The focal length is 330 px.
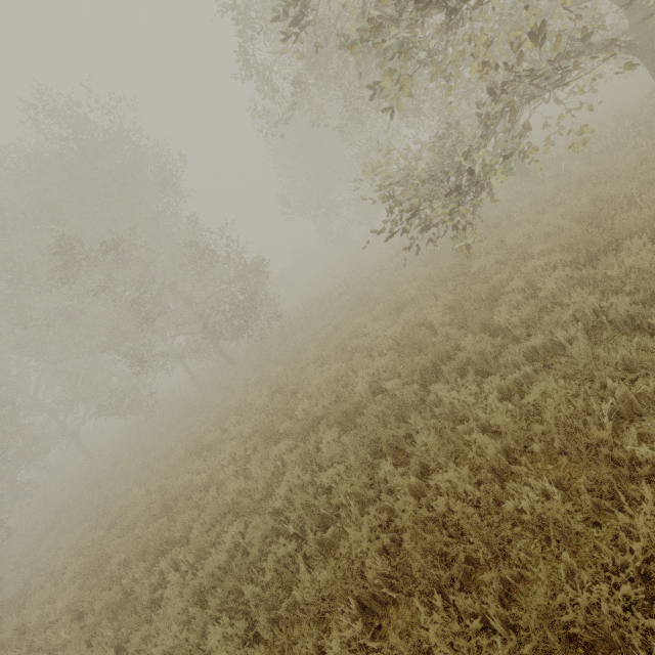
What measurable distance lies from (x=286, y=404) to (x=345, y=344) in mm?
2520

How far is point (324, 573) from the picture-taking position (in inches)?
132

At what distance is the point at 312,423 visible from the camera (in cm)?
762

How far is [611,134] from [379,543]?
12207 millimetres

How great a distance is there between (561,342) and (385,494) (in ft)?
10.7

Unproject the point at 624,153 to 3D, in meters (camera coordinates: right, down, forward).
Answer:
(7.56, -4.44, 8.33)

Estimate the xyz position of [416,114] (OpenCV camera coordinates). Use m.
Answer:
(3.01, -7.25, 11.13)

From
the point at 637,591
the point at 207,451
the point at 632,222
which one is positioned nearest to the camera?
the point at 637,591

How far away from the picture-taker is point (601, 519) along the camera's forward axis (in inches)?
114

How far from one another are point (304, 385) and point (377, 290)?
4841 millimetres

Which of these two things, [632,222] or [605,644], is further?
[632,222]

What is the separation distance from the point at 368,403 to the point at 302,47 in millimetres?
11036

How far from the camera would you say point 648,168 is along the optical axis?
6.93 meters

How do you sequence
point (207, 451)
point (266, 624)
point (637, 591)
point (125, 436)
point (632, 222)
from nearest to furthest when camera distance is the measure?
point (637, 591) < point (266, 624) < point (632, 222) < point (207, 451) < point (125, 436)

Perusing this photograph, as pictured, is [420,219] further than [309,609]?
Yes

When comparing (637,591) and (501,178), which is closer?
(637,591)

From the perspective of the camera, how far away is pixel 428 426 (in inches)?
194

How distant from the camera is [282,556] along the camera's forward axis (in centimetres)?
473

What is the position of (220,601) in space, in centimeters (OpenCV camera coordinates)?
(-150, 383, 458)

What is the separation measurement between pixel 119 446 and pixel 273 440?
1889 cm

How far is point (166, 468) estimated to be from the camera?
10.8 meters

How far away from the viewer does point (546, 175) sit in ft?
34.2

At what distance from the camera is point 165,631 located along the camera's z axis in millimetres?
4484
